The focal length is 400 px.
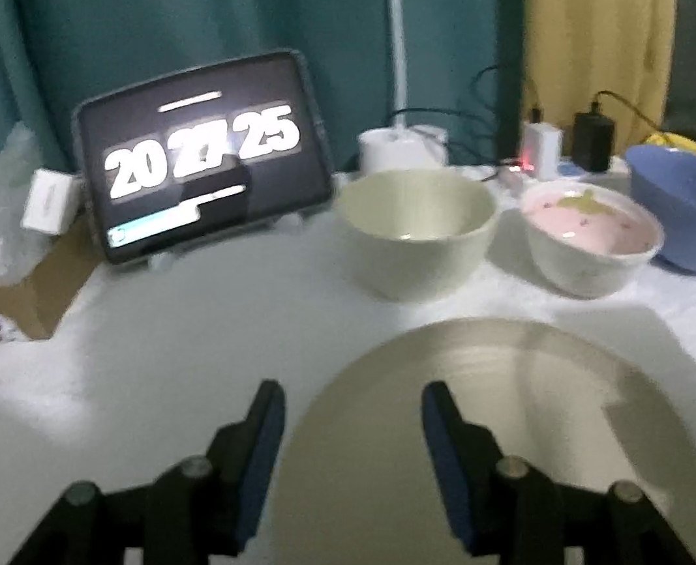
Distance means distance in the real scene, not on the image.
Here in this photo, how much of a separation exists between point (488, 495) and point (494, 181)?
43.2cm

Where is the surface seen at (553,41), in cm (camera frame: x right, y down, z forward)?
(23.0, -27.3, 34.7)

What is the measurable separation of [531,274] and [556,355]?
0.12 meters

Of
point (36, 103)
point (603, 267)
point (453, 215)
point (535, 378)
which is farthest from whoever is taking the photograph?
point (36, 103)

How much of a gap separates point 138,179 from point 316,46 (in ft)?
0.76

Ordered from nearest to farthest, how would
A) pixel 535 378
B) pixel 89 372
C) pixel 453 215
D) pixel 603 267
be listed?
pixel 535 378 < pixel 603 267 < pixel 89 372 < pixel 453 215

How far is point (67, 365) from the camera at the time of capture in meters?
0.26

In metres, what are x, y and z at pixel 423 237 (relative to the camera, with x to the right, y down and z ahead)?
(0.066, -0.040, 0.346)

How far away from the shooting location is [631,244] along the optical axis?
27.3cm

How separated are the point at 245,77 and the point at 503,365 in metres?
0.36

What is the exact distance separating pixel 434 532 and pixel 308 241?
0.28 m

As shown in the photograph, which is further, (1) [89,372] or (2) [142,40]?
(2) [142,40]

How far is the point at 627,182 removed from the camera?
15.25 inches

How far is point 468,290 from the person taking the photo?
0.30 meters

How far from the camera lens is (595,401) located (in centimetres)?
17.8

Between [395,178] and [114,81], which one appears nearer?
[395,178]

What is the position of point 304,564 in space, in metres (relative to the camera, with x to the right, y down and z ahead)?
(-0.017, 0.108, 0.126)

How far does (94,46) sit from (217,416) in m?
0.43

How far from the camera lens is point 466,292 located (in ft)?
0.97

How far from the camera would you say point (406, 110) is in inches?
15.17

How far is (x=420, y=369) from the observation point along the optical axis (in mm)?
210

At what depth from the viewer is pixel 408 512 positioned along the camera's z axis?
0.519 feet

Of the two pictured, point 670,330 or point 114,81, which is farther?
point 114,81
